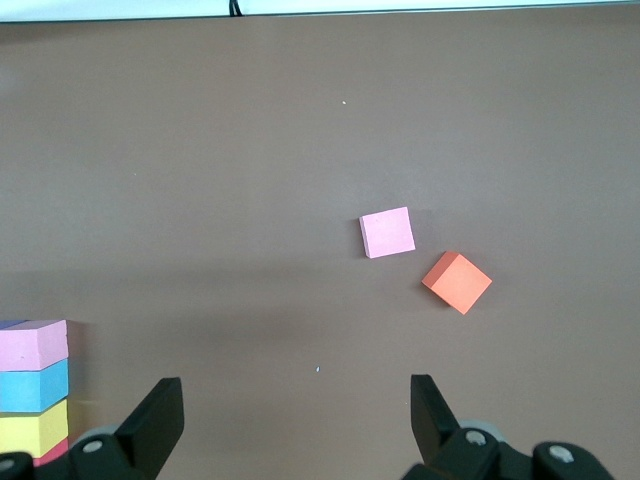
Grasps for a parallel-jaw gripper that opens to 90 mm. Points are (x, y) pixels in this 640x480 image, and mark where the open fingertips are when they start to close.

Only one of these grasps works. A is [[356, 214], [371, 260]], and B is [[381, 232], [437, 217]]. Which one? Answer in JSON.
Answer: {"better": "A", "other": "finger_hits_object"}

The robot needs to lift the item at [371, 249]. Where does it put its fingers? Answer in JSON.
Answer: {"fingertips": [[357, 238], [413, 226]]}

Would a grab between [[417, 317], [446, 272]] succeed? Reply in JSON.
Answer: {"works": false, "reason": "finger_hits_object"}

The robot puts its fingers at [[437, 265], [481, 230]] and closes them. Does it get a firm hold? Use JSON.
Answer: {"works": false, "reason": "finger_hits_object"}

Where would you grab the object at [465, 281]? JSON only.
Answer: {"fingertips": [[439, 303], [469, 258]]}

